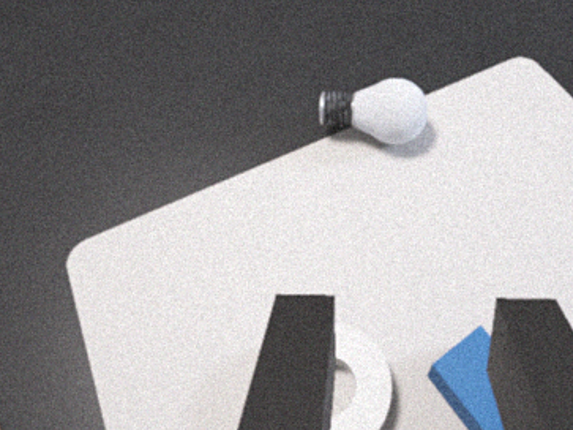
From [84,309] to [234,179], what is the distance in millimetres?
130

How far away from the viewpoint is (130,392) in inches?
12.98

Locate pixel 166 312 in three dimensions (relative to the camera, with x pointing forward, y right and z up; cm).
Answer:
(35.1, -7.5, -6.2)

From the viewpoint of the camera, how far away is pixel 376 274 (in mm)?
343

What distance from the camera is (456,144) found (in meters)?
0.385

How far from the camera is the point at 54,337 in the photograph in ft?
1.161

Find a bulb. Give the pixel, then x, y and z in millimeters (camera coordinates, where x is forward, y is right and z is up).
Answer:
(379, 111), at (358, 68, 74)

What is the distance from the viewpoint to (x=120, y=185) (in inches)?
15.95

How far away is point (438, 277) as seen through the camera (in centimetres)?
33.6

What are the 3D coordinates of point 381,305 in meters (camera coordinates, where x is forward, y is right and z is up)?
(0.332, 0.063, -0.059)

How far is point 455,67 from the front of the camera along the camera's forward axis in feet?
1.392

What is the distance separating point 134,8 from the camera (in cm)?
50.6

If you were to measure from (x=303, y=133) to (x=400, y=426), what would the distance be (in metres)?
0.223
